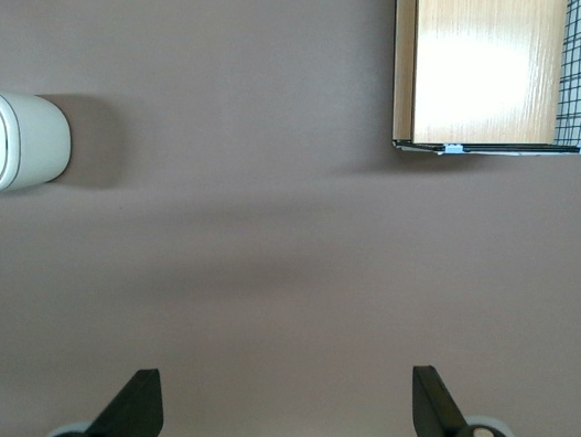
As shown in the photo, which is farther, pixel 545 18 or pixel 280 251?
pixel 280 251

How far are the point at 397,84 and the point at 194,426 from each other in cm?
64.0

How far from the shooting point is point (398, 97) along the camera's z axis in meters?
0.579

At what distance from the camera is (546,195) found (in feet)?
1.988

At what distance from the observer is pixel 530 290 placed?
2.083ft

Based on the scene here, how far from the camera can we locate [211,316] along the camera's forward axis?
689 millimetres

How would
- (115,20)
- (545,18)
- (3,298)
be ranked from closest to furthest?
1. (545,18)
2. (115,20)
3. (3,298)

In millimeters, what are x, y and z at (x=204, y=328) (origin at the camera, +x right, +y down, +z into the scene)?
(-137, 177, 694)

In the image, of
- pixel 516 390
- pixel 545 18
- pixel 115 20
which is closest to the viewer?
pixel 545 18

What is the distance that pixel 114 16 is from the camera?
0.614m

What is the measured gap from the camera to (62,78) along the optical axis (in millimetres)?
638

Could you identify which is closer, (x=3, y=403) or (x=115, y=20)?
(x=115, y=20)

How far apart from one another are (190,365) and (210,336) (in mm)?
64

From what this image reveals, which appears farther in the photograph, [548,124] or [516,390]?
[516,390]

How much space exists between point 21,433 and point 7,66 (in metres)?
0.607

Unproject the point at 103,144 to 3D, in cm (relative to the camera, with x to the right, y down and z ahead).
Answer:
(-27.9, -11.1, 65.1)

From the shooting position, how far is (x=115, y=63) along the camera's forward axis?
62.7 centimetres

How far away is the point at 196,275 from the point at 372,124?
1.163 ft

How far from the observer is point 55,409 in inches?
29.40

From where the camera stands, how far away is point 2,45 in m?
0.637

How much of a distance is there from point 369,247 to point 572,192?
12.29 inches

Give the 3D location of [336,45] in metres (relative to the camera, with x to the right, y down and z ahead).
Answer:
(0.066, -0.244, 0.594)

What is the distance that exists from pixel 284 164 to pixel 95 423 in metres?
0.500
